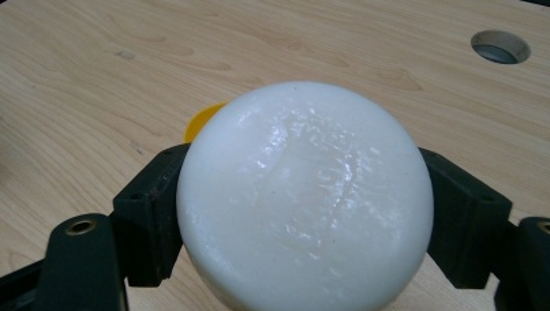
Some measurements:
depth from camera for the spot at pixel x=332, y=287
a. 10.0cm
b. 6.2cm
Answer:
b. 6.2cm
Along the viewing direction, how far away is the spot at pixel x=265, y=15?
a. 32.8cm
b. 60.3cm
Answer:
a. 32.8cm
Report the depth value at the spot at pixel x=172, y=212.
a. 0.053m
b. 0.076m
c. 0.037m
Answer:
b. 0.076m
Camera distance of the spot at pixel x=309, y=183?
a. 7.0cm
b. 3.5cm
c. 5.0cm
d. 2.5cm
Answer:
a. 7.0cm
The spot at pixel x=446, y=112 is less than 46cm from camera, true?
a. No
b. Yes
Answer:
b. Yes
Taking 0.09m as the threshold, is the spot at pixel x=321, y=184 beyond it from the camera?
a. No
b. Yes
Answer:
a. No
